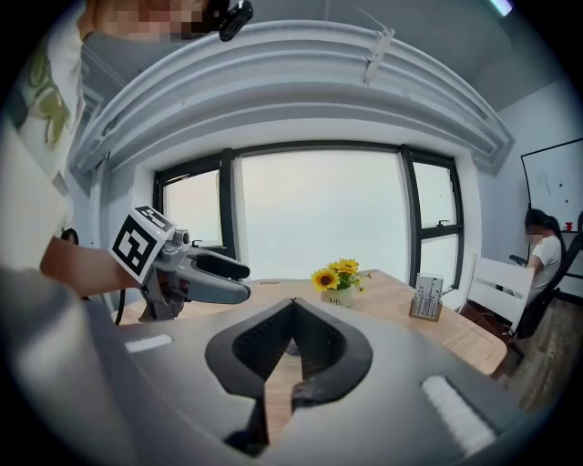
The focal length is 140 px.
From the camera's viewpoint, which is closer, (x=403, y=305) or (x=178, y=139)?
(x=403, y=305)

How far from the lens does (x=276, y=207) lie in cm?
113.7

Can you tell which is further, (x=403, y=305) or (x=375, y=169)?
(x=375, y=169)

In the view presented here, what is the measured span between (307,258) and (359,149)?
1.086 metres

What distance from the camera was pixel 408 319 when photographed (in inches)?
12.42

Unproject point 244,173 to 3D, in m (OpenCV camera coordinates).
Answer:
(-0.430, -0.510, 1.129)

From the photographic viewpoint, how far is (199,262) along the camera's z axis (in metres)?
0.191

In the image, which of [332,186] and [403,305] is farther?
[332,186]

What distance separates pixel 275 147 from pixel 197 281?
1202mm

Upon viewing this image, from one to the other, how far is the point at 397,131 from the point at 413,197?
60.5 centimetres

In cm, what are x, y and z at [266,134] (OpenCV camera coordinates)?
(-20.5, -74.0, 91.7)

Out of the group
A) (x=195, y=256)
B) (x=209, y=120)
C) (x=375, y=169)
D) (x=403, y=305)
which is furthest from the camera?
(x=375, y=169)

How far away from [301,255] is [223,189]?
0.854m

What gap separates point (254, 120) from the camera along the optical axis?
0.781 m

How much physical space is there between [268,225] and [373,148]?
46.66 inches

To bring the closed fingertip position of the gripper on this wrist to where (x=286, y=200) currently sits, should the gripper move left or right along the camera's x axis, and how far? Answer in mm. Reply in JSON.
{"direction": "left", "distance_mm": 49}

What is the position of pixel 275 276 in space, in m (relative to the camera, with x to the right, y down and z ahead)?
(-0.155, 0.399, 1.169)

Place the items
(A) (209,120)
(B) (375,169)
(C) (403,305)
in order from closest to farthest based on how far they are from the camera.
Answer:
(C) (403,305), (A) (209,120), (B) (375,169)

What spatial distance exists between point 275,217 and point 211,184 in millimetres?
675

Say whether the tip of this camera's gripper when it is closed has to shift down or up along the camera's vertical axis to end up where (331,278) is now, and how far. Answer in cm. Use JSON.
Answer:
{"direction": "down", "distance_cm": 11.3}

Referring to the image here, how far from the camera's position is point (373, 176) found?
3.615 ft

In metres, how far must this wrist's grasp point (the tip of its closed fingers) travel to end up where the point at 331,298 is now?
0.443

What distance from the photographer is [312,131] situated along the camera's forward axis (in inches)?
36.11

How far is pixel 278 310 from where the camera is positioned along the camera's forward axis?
3.39 inches

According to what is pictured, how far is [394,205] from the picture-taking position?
43.81 inches

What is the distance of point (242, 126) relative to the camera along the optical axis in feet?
2.573

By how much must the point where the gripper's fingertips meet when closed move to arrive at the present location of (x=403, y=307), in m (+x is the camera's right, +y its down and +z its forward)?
(0.406, 0.225, 0.277)
